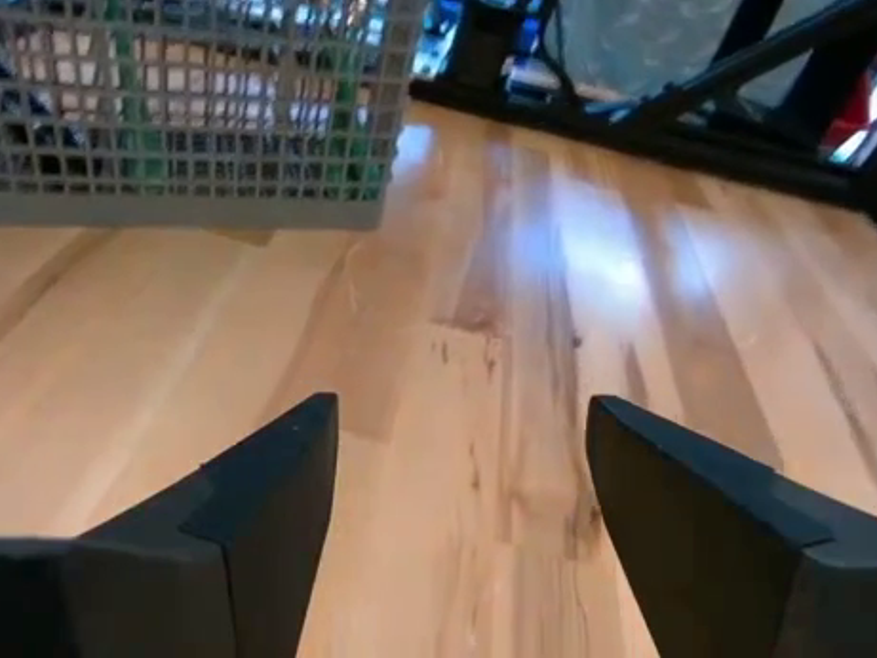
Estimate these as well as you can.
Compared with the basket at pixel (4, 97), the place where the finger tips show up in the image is lower.
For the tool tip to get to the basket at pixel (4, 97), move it 0.187 meters left, 0.056 meters up and 0.197 meters forward.
